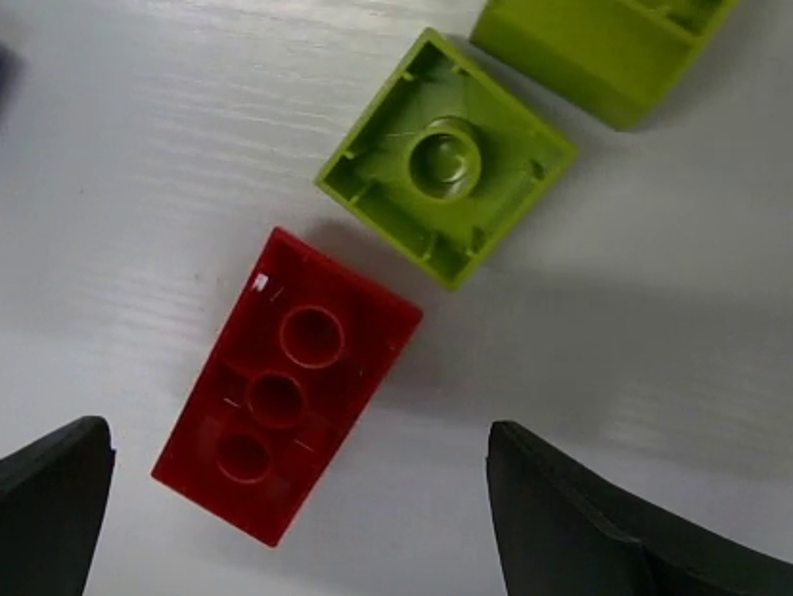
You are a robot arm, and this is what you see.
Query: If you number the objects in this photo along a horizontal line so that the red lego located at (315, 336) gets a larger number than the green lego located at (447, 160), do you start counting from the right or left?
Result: Right.
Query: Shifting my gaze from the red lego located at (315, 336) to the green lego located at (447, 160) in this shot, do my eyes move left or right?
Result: Right.
